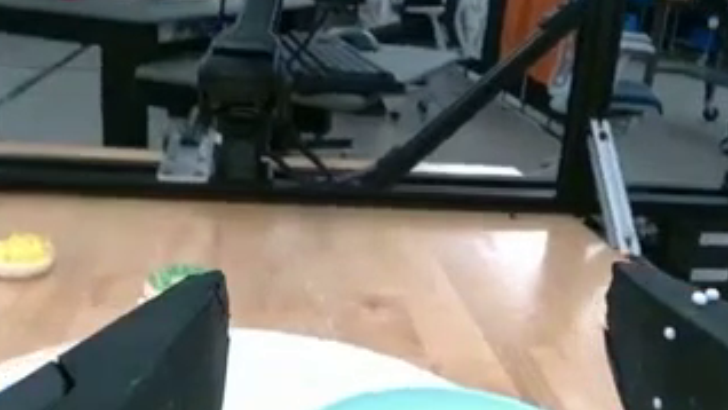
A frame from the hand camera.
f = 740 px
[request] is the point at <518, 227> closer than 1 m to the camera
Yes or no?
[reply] yes
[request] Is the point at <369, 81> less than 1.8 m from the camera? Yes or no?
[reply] yes
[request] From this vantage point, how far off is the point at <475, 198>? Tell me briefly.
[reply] Its depth is about 0.820 m.
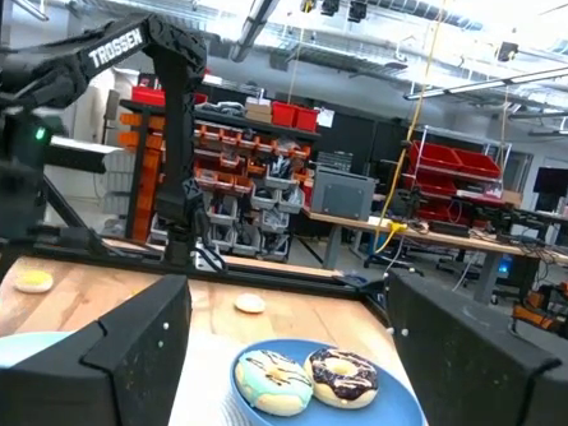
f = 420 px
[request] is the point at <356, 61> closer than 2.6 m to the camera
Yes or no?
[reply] no
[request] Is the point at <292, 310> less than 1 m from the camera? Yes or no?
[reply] yes
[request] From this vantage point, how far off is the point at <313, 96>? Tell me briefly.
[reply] Its depth is about 5.094 m.
